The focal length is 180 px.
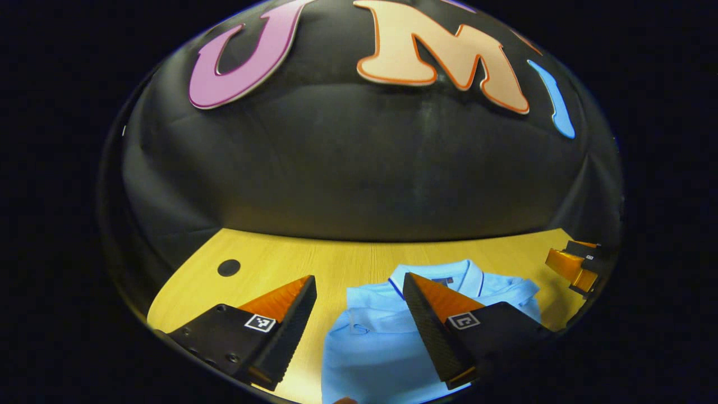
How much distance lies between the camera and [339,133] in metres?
0.22

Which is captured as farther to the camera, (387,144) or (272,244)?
(272,244)

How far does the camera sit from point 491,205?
273mm

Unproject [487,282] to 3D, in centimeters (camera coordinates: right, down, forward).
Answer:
(21.3, 14.5, 21.2)

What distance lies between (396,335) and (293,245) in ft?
0.86

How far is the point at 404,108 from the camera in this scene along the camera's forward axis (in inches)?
7.82

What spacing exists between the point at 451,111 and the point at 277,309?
0.30m

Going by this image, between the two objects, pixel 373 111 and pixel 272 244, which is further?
pixel 272 244

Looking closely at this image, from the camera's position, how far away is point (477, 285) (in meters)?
0.21

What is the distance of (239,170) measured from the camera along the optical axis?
25.1cm

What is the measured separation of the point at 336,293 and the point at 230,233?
0.31m

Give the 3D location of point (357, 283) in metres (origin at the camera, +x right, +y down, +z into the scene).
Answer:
(-0.002, 0.139, 0.259)

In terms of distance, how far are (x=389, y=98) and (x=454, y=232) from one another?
293 mm

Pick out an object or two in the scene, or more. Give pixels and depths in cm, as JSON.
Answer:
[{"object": "table", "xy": [347, 264], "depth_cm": 29.4}, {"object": "near-side sleeve", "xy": [359, 322], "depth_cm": 18.1}]

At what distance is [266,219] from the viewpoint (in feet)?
1.03

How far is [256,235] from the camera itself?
0.35m

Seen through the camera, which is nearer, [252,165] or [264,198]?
[252,165]

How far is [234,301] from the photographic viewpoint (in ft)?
0.64
